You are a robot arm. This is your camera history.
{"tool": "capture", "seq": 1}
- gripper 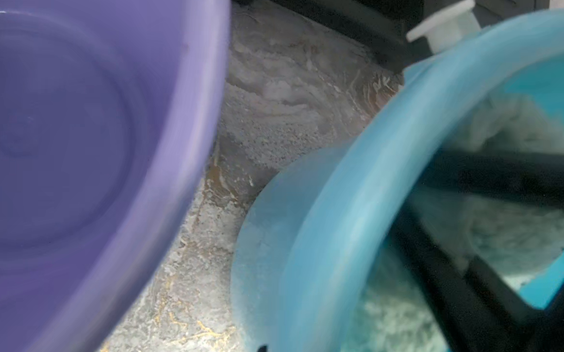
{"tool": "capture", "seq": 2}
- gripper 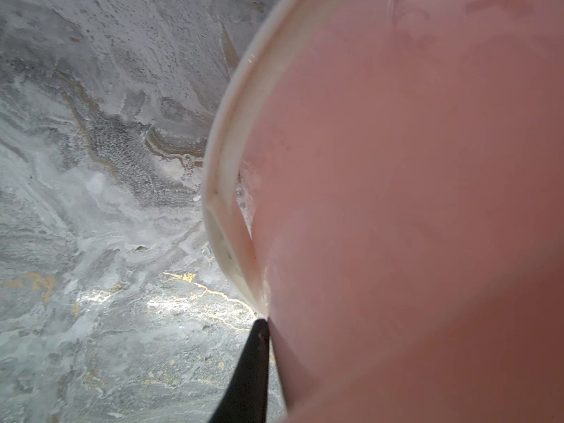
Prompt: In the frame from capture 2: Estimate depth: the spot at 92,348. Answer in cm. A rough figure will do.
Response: approx. 18 cm

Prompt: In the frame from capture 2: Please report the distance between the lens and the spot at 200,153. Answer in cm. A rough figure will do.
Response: approx. 19 cm

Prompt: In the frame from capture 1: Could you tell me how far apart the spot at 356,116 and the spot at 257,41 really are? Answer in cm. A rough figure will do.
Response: approx. 10 cm

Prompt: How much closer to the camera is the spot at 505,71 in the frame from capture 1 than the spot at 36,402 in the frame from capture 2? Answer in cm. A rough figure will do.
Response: 11 cm

